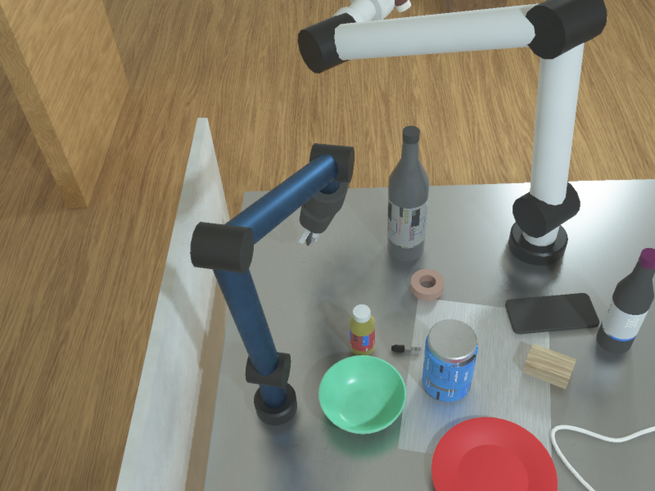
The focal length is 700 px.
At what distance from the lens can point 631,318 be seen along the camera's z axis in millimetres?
1158

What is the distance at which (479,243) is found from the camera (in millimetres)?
1428

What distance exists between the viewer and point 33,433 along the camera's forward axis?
1.94 metres

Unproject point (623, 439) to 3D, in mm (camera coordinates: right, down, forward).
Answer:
(475, 311, 1121)

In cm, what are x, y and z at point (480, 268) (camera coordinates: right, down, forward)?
(30.2, 4.6, 138.2)

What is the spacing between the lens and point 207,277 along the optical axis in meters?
1.39

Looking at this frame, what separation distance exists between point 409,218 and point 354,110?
161.8 cm

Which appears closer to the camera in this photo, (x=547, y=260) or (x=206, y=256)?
(x=206, y=256)

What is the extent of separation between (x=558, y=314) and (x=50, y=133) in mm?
1737

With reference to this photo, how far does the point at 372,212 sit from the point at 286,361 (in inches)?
20.08

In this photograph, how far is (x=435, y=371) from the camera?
113.0 centimetres

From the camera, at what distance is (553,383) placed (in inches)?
47.20

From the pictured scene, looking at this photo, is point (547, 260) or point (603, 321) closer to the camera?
point (603, 321)

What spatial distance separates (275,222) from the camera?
0.88 m

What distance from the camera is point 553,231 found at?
1.34 metres

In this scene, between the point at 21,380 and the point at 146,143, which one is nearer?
the point at 21,380

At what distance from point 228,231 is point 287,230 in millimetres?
686
